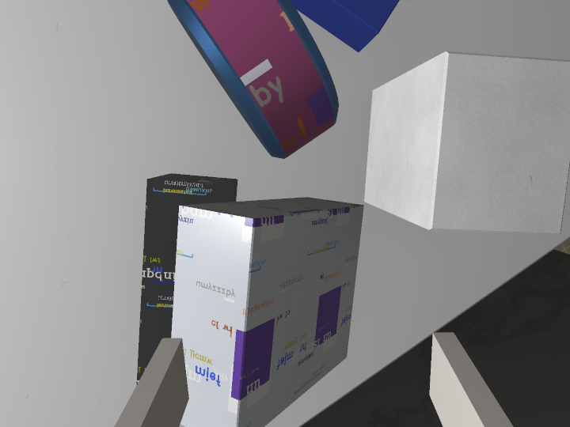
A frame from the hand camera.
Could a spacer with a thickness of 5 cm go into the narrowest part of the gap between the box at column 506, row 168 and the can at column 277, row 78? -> Nope
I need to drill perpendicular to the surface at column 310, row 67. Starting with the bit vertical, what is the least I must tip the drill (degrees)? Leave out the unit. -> 24
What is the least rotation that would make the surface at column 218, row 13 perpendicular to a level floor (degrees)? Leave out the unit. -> 74
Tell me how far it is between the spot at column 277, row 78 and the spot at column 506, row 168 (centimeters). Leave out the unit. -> 9
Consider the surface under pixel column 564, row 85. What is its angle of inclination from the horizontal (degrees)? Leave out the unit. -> 0
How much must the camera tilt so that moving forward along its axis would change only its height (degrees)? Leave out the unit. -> 9
